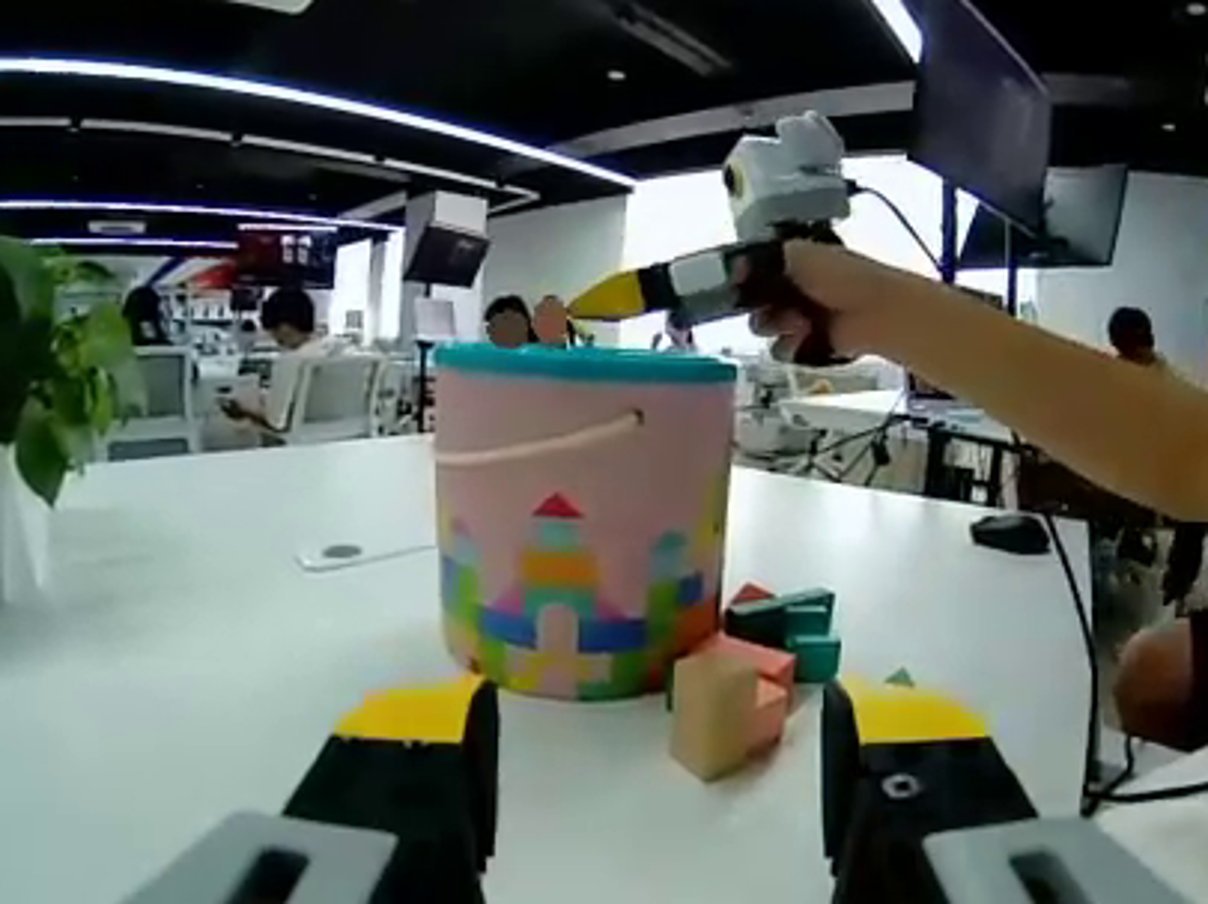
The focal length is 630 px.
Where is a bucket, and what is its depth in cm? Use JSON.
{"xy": [580, 454], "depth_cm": 32.5}
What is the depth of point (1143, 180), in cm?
318.4
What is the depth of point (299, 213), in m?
6.085
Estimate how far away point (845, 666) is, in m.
0.391
